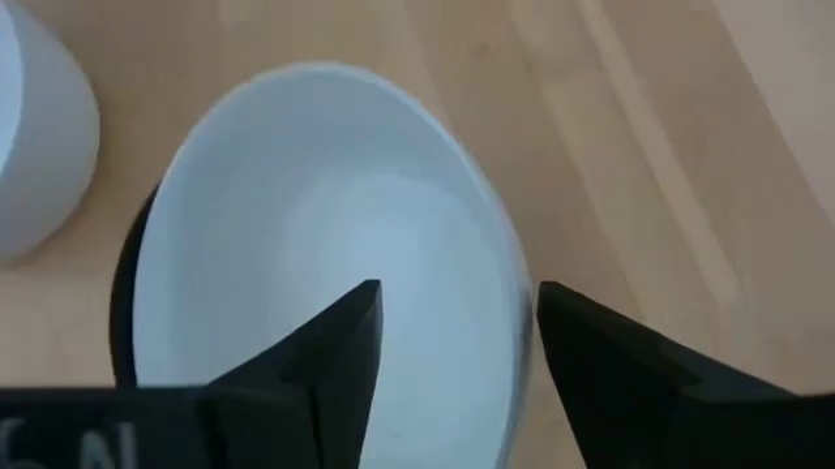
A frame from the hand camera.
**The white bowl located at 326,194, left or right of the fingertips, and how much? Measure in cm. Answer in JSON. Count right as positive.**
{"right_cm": -4.7}

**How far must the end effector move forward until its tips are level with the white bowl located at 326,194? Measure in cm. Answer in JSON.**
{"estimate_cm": 6.2}

